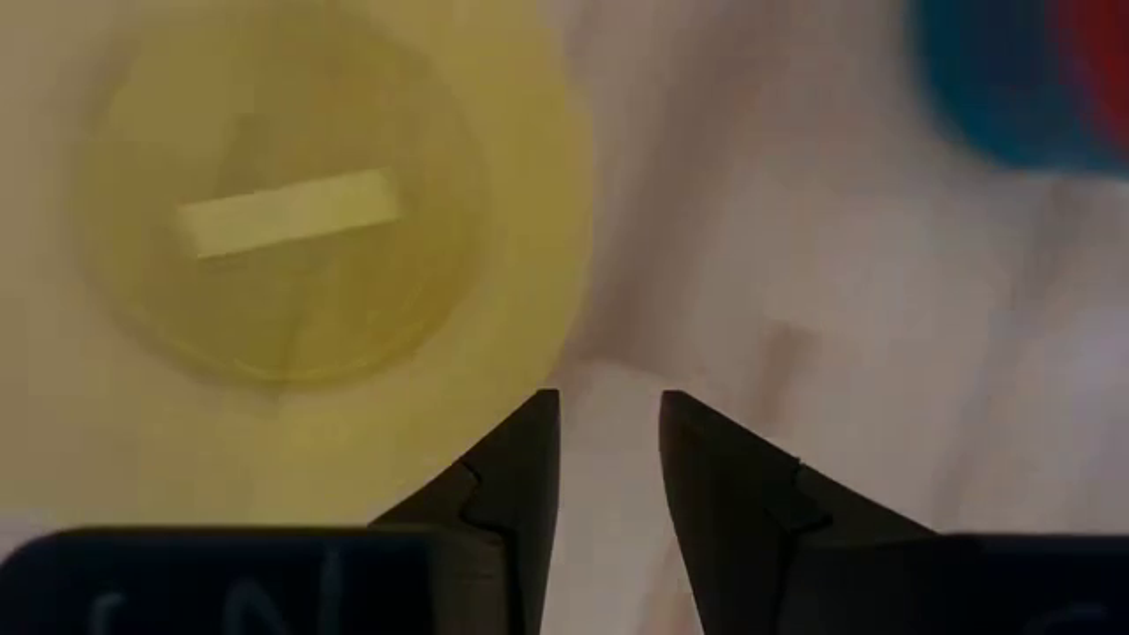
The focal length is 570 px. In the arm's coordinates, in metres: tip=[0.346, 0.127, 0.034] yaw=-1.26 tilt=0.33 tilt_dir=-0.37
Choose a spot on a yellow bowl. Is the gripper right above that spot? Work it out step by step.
Yellow bowl: at (256, 387)
Going straight down, the gripper lands at: (573, 380)
Offset right in the picture ≈ -0.077 m
Offset up in the picture ≈ 0.002 m
Picture right, in the arm's axes = (cos(yaw), sin(yaw)) = (cos(-1.26), sin(-1.26)) = (0.306, -0.952)
Picture up, in the arm's axes = (-sin(yaw), cos(yaw)) = (0.952, 0.306)
Move = offset right * picture right + offset up * picture up = -0.077 * (0.306, -0.952) + 0.002 * (0.952, 0.306) = (-0.022, 0.074) m
Target = tip + move = (0.346, 0.127) + (-0.022, 0.074) = (0.324, 0.201) m
Distance to move = sqrt((-0.022)^2 + 0.074^2) = 0.077 m
Lined up (within 0.02 m)? 0.077 >= 0.02, so no
